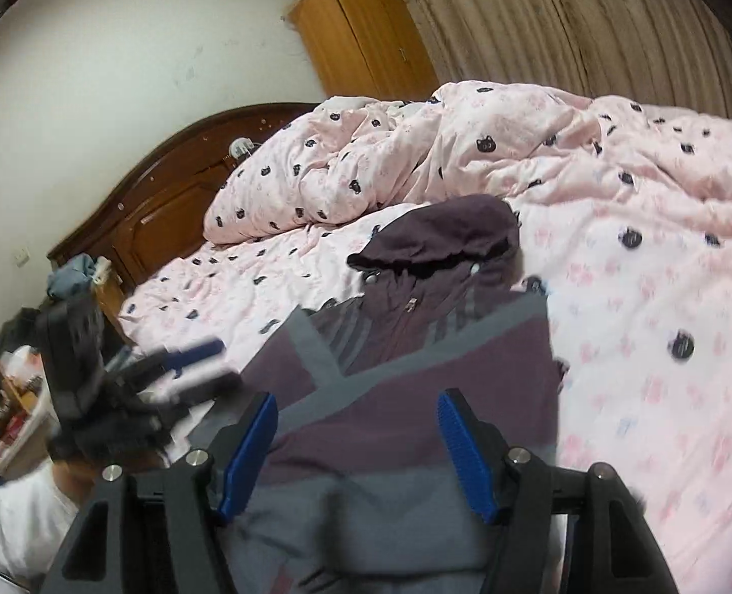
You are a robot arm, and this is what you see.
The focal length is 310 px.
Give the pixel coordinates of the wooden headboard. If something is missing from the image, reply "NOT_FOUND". (x=164, y=202)
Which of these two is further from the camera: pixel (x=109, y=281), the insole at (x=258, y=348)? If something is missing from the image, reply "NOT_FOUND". NOT_FOUND
